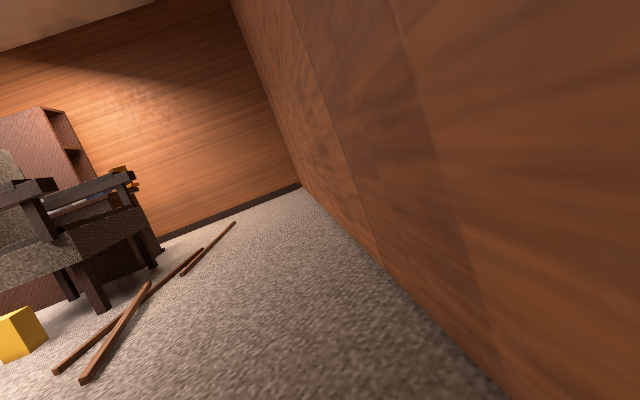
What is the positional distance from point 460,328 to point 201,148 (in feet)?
12.948

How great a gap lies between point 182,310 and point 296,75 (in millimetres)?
1138

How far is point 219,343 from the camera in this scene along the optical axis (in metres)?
1.001

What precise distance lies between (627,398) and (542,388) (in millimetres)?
142

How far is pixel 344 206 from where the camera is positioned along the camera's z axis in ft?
4.500

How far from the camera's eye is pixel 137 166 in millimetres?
3916

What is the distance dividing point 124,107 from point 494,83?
446.7cm

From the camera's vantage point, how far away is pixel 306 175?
277.9 centimetres

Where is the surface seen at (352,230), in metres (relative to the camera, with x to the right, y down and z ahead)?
(0.147, 0.138, 1.419)

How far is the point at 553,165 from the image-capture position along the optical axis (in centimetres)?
25.1

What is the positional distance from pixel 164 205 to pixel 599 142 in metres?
4.396

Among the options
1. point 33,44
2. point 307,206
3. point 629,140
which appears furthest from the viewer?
point 33,44

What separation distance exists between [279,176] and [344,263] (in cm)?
305.9

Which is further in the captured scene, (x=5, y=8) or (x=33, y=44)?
(x=33, y=44)

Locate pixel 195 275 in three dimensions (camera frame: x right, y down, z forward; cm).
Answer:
(-75.7, 45.9, 190.2)

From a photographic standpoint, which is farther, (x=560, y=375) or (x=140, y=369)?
(x=140, y=369)

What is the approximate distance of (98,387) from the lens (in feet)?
3.340

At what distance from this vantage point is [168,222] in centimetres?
405.6

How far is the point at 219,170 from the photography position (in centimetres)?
406.2

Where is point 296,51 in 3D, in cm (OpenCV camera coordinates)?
(-8.0, -50.6, 106.7)

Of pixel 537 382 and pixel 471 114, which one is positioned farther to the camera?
pixel 537 382

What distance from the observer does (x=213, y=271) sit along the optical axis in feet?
6.034

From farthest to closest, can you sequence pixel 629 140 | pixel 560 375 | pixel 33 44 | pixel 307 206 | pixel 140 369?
pixel 33 44
pixel 307 206
pixel 140 369
pixel 560 375
pixel 629 140
